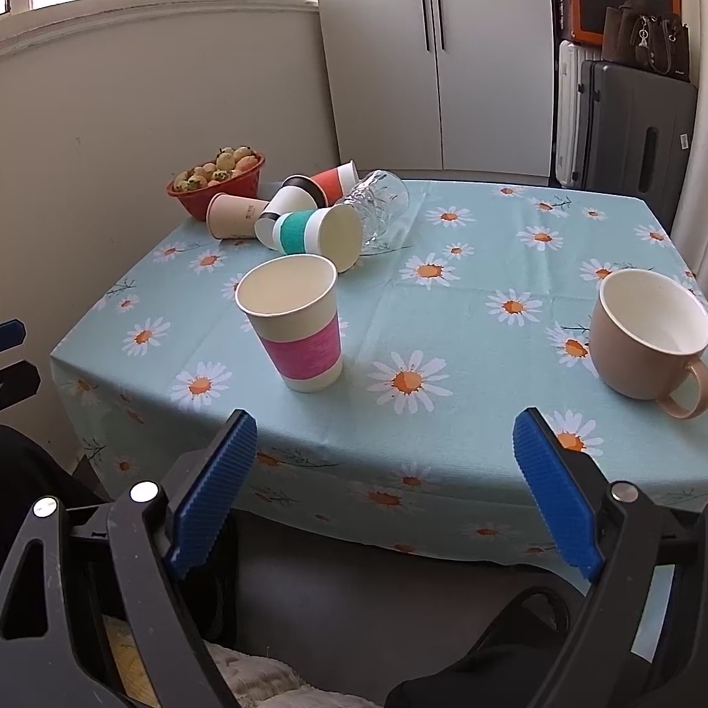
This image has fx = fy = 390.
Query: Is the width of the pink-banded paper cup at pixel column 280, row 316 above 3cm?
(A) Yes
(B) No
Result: (A) Yes
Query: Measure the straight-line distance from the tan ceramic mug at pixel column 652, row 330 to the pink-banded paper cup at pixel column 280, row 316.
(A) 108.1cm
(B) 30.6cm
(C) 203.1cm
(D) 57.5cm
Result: (B) 30.6cm
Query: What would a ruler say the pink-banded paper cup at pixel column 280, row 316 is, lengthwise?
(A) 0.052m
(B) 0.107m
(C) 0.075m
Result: (B) 0.107m
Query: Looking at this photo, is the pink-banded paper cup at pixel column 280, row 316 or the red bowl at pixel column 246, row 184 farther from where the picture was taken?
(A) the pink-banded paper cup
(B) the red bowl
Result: (B) the red bowl
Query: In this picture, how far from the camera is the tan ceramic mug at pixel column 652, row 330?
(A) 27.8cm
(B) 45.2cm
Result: (A) 27.8cm
